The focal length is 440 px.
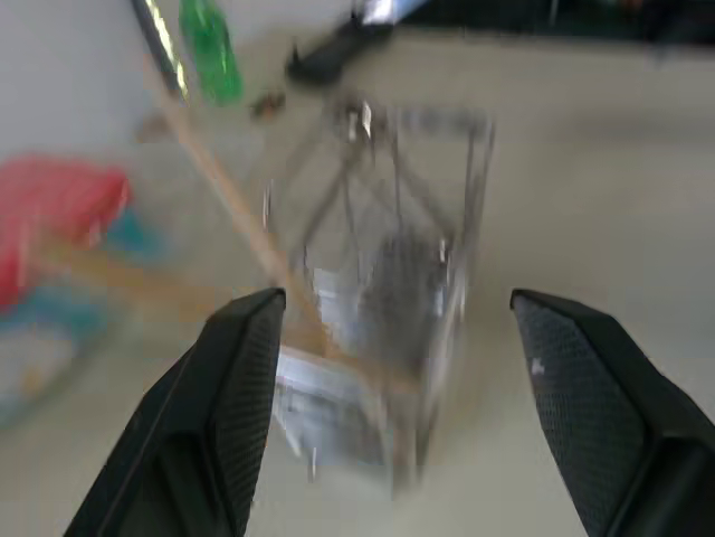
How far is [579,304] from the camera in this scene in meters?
0.086

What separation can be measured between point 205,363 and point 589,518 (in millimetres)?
68

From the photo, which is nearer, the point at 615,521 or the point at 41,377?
the point at 615,521

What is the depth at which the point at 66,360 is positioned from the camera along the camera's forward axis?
0.341 meters

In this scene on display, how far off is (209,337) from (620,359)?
6.7cm

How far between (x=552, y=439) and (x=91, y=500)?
7.7cm

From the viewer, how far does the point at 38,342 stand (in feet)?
1.098

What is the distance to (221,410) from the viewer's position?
0.063 m

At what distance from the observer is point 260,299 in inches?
3.56

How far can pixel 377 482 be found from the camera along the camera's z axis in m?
0.280

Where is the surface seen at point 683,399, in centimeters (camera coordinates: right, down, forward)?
(4.6, 1.9, 6.2)

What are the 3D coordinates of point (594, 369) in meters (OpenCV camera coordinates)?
(0.038, 0.016, 0.070)

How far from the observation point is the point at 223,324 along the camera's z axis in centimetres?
7.8

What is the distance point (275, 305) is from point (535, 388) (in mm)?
58

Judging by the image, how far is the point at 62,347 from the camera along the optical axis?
1.119 feet

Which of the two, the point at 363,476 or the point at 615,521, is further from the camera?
the point at 363,476

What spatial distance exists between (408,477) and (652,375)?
249mm

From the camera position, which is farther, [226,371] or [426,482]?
[426,482]

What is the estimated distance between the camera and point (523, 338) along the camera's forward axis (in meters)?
0.101

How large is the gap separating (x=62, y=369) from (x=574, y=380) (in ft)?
1.245

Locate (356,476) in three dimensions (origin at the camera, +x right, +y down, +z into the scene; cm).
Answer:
(-0.1, 13.3, 28.2)
